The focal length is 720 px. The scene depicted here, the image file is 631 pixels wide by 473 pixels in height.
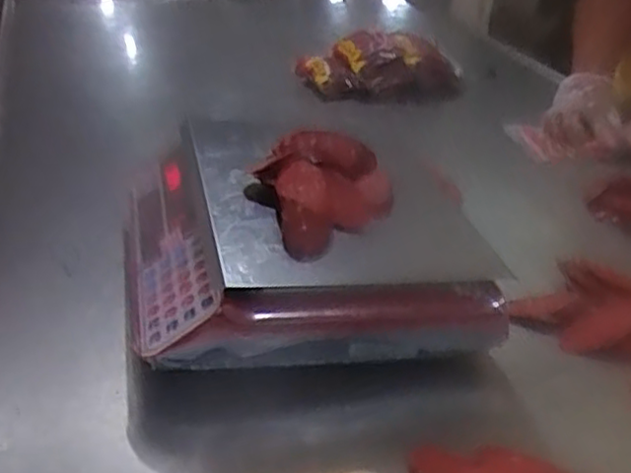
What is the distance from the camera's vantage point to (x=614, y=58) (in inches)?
56.37

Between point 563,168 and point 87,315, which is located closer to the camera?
point 87,315

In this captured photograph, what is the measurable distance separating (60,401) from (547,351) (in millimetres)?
457

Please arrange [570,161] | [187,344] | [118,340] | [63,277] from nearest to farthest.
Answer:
[187,344] < [118,340] < [63,277] < [570,161]

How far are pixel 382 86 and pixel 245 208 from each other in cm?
79.0

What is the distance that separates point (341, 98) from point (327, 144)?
2.026ft

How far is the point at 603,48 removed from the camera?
144.4 centimetres

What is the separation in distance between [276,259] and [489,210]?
66.8 centimetres

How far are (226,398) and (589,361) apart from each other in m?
0.360

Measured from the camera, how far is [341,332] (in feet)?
2.052

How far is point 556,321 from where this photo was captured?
75.3cm

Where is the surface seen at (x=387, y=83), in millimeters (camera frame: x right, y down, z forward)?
(139, -296, 1397)

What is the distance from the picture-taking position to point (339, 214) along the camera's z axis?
66.8 cm

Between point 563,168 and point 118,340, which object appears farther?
point 563,168

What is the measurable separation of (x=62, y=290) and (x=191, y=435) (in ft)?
0.719

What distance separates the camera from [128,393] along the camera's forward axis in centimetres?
59.5

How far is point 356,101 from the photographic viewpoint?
1.347 metres

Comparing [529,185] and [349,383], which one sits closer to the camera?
[349,383]

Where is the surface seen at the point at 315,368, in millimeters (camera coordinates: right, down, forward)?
(0, 114, 624)

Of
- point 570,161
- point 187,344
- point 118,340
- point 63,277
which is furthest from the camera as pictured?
point 570,161

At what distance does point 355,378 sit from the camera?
633mm

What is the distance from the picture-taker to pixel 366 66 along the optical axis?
4.488 feet

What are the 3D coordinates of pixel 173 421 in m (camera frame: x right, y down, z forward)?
(-0.119, 0.155, 0.601)
